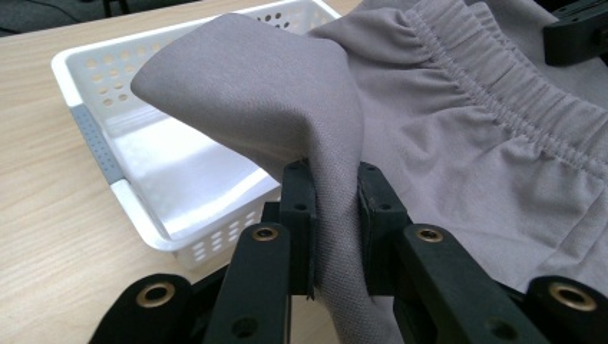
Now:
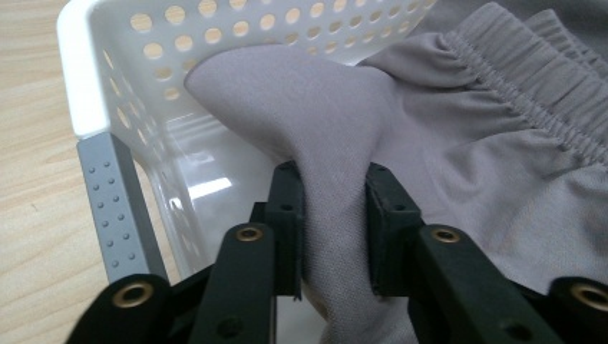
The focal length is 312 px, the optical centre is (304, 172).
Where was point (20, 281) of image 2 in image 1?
[25, 206]
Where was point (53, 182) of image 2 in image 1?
[37, 158]
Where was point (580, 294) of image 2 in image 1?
on the gripper
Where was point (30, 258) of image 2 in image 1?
[29, 195]
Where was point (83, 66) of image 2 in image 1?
[67, 81]
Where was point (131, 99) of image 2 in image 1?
[87, 101]
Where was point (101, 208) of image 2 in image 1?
[84, 129]
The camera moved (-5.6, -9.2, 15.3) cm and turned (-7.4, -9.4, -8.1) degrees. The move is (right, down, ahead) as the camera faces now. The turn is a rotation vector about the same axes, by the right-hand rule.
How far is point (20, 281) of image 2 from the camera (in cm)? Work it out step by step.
Same point in image 1: (25, 206)
Lens distortion: small
Without the rotation = (25, 206) rotated by (7.4, 9.4, 8.1) degrees = (106, 132)
Disparity in y = 132 - 281 = -149 px
Pixels from centre = 132 - 172 = -40 px
Depth = (focal length * move down - pixels from centre * move ahead) / disparity = (312 * (-9.2) - (-40) * 15.3) / (-149) = (-2870.4 - (-612)) / (-149) = -2258.4 / (-149) = 15.2 cm
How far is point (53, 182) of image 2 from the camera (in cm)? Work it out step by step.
Same point in image 1: (37, 158)
Lens distortion: small
Without the rotation = (37, 158) rotated by (7.4, 9.4, 8.1) degrees = (118, 90)
Disparity in y = 90 - 182 = -92 px
Pixels from centre = 90 - 172 = -82 px
Depth = (focal length * move down - pixels from centre * move ahead) / disparity = (312 * (-9.2) - (-82) * 15.3) / (-92) = (-2870.4 - (-1254.6)) / (-92) = -1615.8 / (-92) = 17.6 cm
